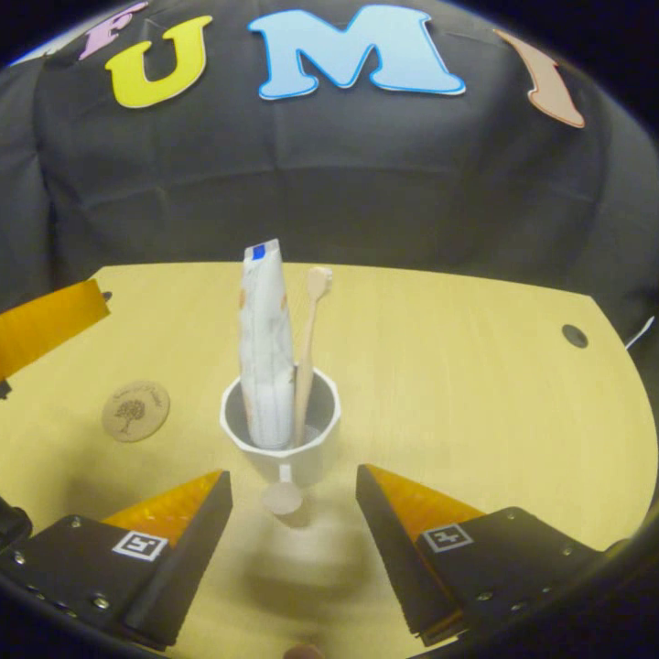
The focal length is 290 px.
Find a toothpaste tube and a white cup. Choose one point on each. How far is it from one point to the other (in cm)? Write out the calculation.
Toothpaste tube: at (265, 326), depth ≈ 17.5 cm
White cup: at (294, 465), depth ≈ 17.9 cm
Difference across the image ≈ 10.5 cm
Depth difference = 17.9 − 17.5 = 0.4 cm
Total distance = √(difference across the image² + depth difference²) = √(10.5² + 0.4²) = 10.5 cm
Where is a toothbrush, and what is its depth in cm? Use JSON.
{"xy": [318, 273], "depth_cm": 15.5}
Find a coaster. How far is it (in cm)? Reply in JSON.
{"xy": [135, 410], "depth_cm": 30.3}
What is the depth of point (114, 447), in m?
0.27
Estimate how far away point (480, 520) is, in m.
0.07
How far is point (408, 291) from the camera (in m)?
0.45
